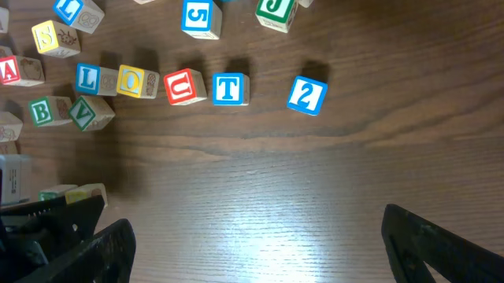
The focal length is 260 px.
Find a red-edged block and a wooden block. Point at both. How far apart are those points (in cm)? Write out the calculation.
Red-edged block: at (184, 83), depth ≈ 25.2 cm
Wooden block: at (57, 39), depth ≈ 27.9 cm
Offset in the image plane ≈ 15.8 cm
Depth offset = 27.9 − 25.2 = 2.7 cm
Distance = √(offset in the image plane² + depth offset²) = √(15.8² + 2.7²) = 16.0 cm
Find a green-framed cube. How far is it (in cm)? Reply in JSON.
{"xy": [270, 16], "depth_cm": 22.9}
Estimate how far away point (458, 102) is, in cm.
23.2
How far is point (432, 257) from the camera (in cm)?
7.0
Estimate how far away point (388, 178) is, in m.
0.252
